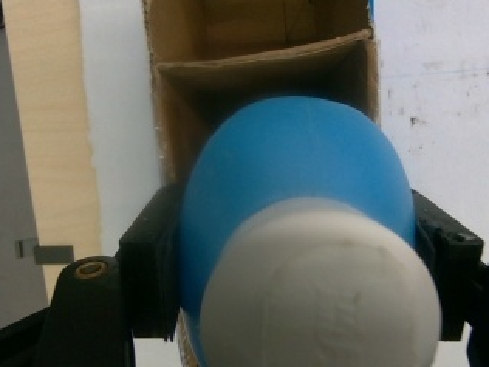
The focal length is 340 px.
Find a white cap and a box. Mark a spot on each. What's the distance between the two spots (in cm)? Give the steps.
White cap: pixel (319, 299), depth: about 5.2 cm
Box: pixel (240, 41), depth: about 30.2 cm
Difference across the image: about 14.6 cm
Depth difference = 30.2 - 5.2 = 25.0 cm
Total distance = sqrt(difference across the image^2 + depth difference^2) = sqrt(14.6^2 + 25.0^2) = 29.0 cm
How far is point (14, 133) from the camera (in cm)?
103.9
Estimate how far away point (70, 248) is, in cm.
36.3
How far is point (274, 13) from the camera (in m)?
0.298
